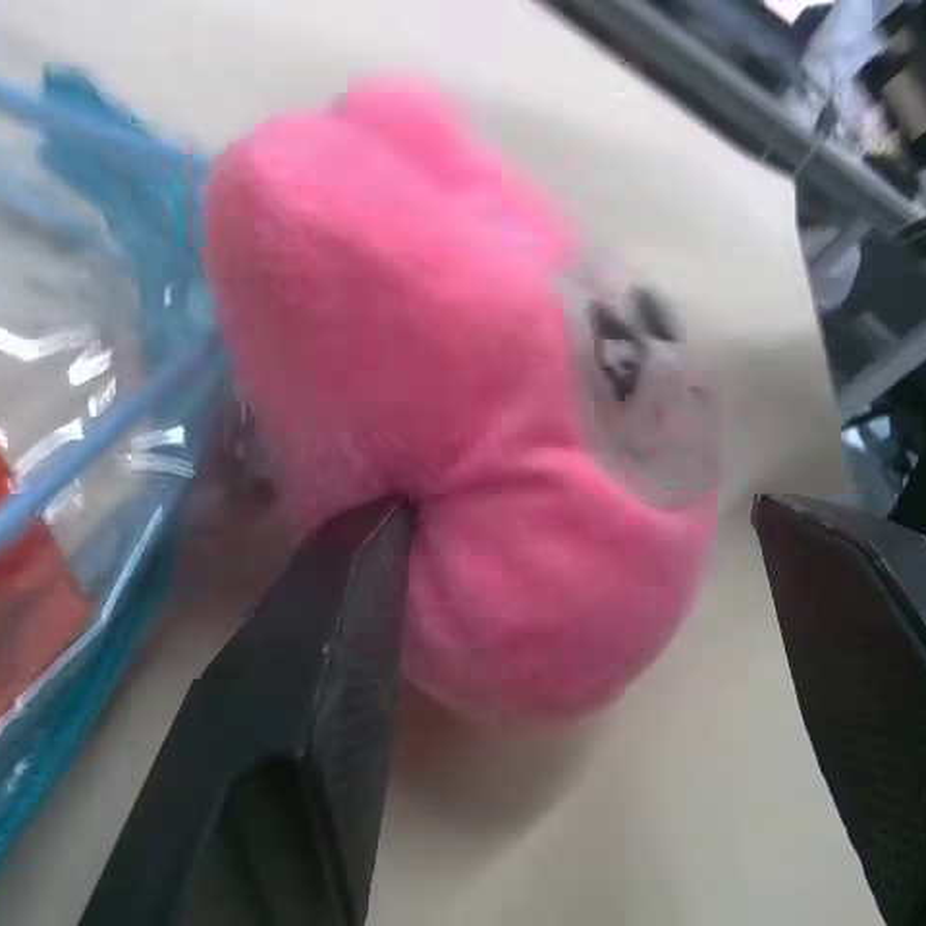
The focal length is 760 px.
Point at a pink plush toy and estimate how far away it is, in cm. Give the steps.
Location: (435, 348)
Opposite edges: (274, 119), (655, 655)
Span in the image = √((655 − 274)² + (655 − 119)²) = 658 px
Real span ≈ 8.1 cm
Distance = focal length × real span ÷ span in the image = 760 × 8.1 ÷ 658 = 9.4 cm
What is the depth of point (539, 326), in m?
0.089
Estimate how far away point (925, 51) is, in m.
0.206
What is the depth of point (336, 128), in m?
0.091
